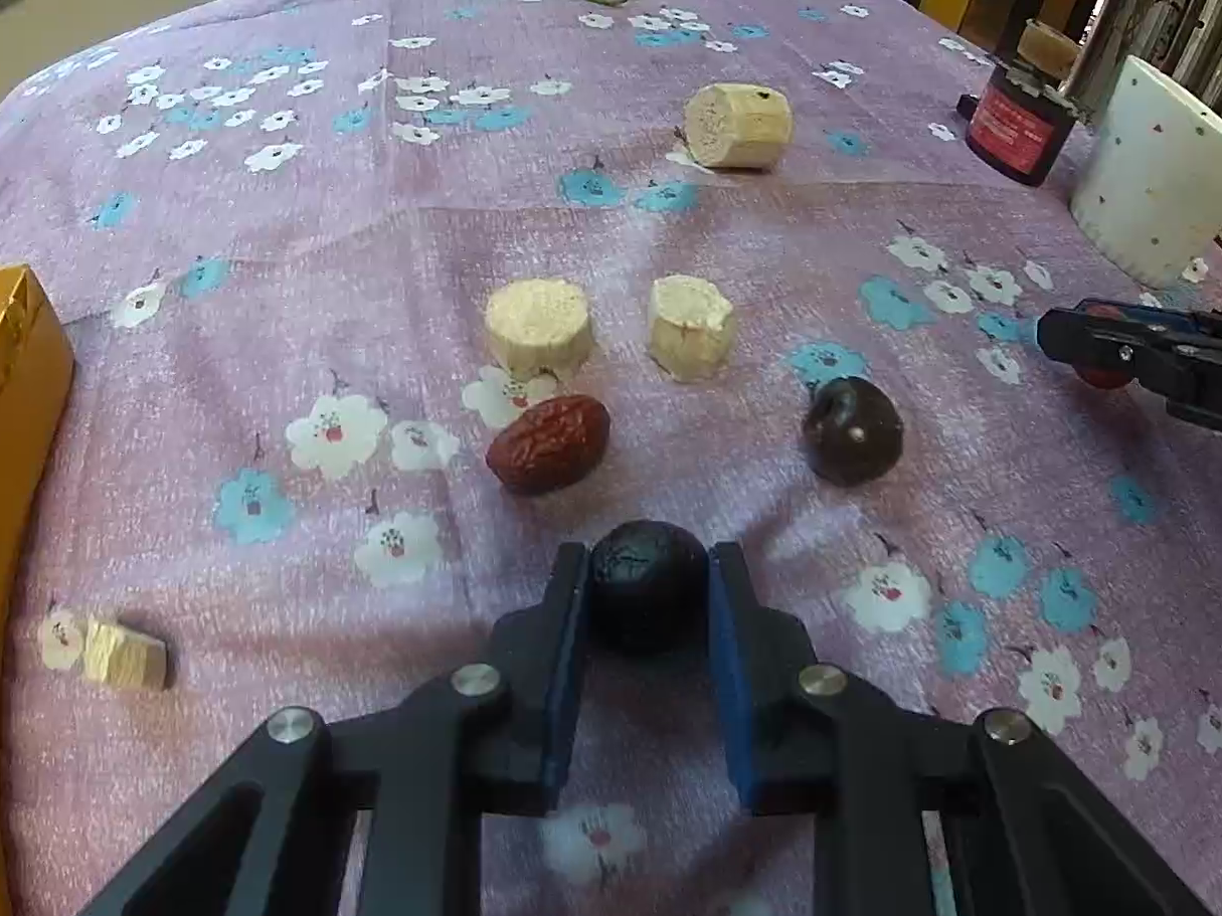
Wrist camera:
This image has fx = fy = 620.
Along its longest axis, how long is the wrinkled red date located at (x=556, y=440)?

close to 29 mm

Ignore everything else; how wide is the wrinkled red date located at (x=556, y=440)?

About 20 mm, judging by the image.

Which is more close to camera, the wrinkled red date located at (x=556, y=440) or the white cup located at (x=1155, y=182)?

Looks like the wrinkled red date.

